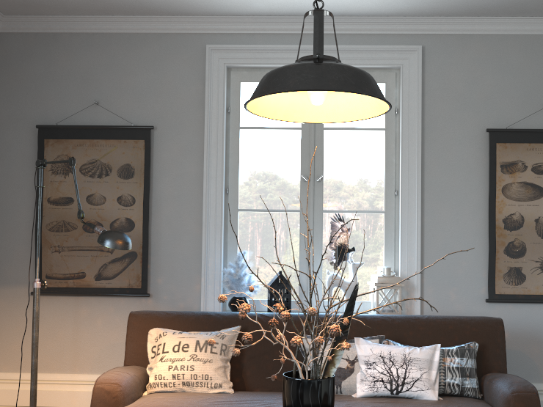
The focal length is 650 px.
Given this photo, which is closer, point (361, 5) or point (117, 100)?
point (361, 5)

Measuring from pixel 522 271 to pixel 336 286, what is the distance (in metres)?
1.22

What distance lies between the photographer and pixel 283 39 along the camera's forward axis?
4.41 meters

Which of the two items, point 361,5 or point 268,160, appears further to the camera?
point 268,160

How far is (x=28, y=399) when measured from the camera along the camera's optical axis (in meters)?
4.29

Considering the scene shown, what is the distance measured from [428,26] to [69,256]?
282 cm

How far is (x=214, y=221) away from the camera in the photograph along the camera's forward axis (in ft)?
14.2

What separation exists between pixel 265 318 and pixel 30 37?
2539 mm

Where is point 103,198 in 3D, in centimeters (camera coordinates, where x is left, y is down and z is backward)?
(111, -3, -436)

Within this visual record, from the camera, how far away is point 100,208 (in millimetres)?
4358

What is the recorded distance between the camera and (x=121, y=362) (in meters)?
4.31

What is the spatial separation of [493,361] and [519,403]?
1.74 feet

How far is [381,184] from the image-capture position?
14.2 ft

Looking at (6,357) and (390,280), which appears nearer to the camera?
(390,280)

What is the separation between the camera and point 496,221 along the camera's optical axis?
4188 millimetres

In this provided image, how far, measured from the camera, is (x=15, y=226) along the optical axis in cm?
443

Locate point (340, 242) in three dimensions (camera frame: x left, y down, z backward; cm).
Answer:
(-46, 26, -432)

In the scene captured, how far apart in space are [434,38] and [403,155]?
32.0 inches

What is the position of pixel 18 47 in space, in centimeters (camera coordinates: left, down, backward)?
(172, -106, -453)

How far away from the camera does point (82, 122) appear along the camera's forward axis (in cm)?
445

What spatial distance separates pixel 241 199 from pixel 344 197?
69 cm
